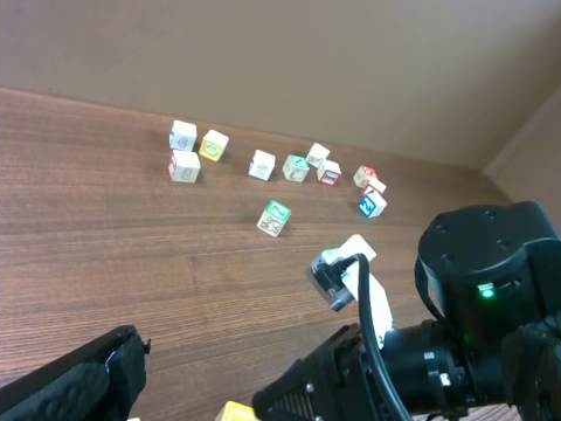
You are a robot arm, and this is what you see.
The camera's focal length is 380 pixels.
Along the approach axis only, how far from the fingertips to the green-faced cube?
approx. 36.1 cm
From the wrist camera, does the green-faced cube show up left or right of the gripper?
left
